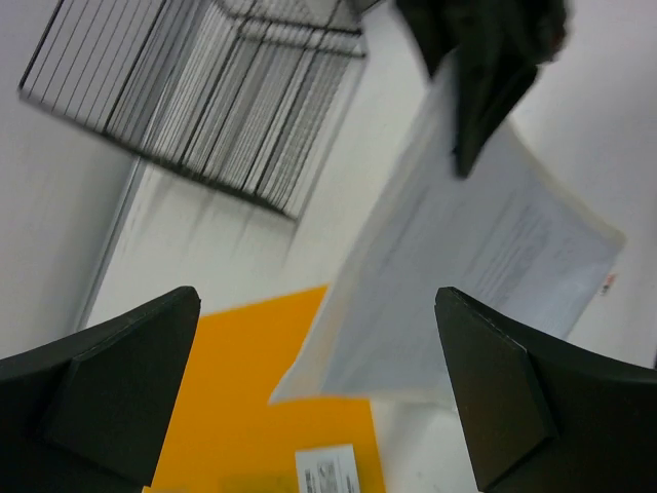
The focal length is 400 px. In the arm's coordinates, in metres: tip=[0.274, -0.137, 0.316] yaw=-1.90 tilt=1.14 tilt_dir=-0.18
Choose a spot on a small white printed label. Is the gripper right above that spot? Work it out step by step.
Small white printed label: pixel (324, 469)
Spot straight below the gripper: (382, 317)
Offset right in the image ≈ -0.111 m
Offset up in the image ≈ -0.150 m
Image right, in the arm's axes = (cos(yaw), sin(yaw)) = (cos(-1.90), sin(-1.90)) = (-0.323, -0.946)
Image up, in the arm's axes = (-sin(yaw), cos(yaw)) = (0.946, -0.323)
Move = offset right × image right + offset up × image up = -0.111 × (-0.323, -0.946) + (-0.150) × (0.946, -0.323) = (-0.106, 0.153) m
Target = tip + move = (0.274, -0.137) + (-0.106, 0.153) = (0.168, 0.016) m
Length of the move = √((-0.106)² + 0.153²) = 0.186 m
Lined up (within 0.02 m)? 0.186 ≥ 0.02, so no
